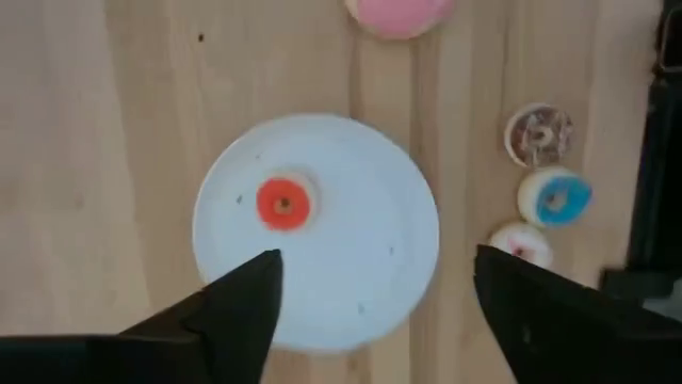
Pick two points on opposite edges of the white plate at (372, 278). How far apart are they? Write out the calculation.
Actual span ≈ 20.9 cm
Edge pixels: (228, 146), (409, 313)
Apparent span = sqrt((409 - 228)^2 + (313 - 146)^2) = 246 px
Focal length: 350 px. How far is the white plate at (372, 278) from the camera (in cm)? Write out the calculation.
Distance = focal length * actual span / apparent span = 350 * 20.9 / 246 = 29.7 cm
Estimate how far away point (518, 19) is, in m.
0.258
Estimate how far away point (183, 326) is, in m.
0.060
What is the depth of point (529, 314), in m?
0.079
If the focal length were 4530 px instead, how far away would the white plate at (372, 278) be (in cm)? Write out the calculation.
Distance = focal length * actual span / apparent span = 4530 * 20.9 / 246 = 384.9 cm
